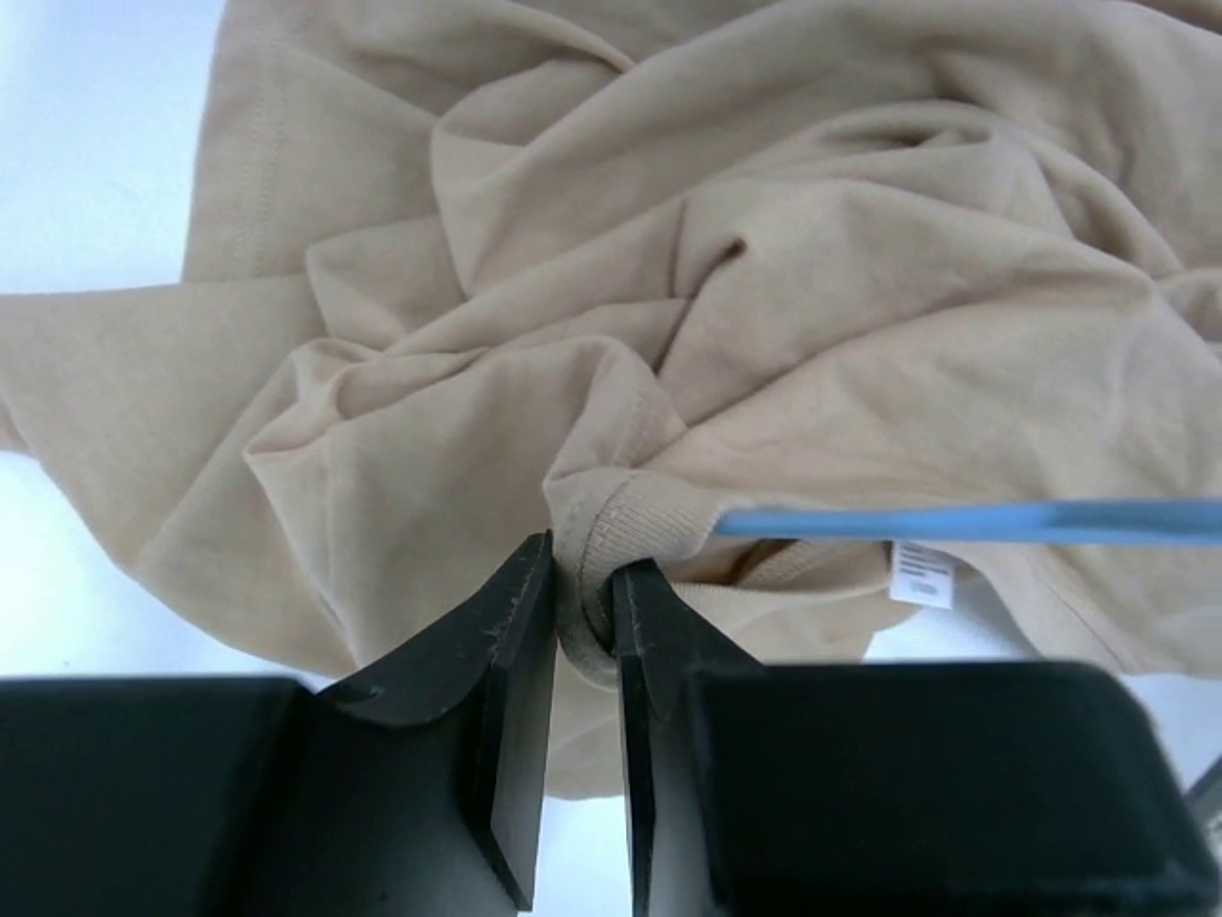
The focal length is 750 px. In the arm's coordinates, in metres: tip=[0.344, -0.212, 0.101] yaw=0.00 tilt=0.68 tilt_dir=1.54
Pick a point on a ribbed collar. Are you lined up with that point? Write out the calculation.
Ribbed collar: pixel (615, 512)
Going straight down, the gripper lands at: (584, 552)
Offset right in the picture: about 0.006 m
Offset up in the picture: about 0.011 m
Picture right, in the arm's axes = (cos(yaw), sin(yaw)) = (cos(0.00), sin(0.00)) = (1.000, 0.000)
Picture up, in the arm's axes = (-sin(yaw), cos(yaw)) = (0.000, 1.000)
Move = offset right * picture right + offset up * picture up = 0.006 * (1.000, 0.000) + 0.011 * (0.000, 1.000) = (0.006, 0.011) m
Goal = tip + move = (0.344, -0.212) + (0.006, 0.011) = (0.350, -0.201) m
Length of the move = sqrt(0.006^2 + 0.011^2) = 0.013 m
Lined up (within 0.02 m)? 0.013 < 0.02, so yes
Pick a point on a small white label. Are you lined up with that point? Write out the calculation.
Small white label: pixel (921, 570)
Going straight down, the gripper lands at: (584, 552)
Offset right in the picture: about 0.090 m
Offset up in the picture: about -0.021 m
Picture right, in the arm's axes = (cos(yaw), sin(yaw)) = (cos(0.00), sin(0.00)) = (1.000, 0.000)
Picture up, in the arm's axes = (-sin(yaw), cos(yaw)) = (0.000, 1.000)
Move = offset right * picture right + offset up * picture up = 0.090 * (1.000, 0.000) + (-0.021) * (0.000, 1.000) = (0.090, -0.021) m
Goal = tip + move = (0.344, -0.212) + (0.090, -0.021) = (0.434, -0.233) m
Length of the move = sqrt(0.090^2 + (-0.021)^2) = 0.092 m
Lined up (within 0.02 m)? 0.092 >= 0.02, so no
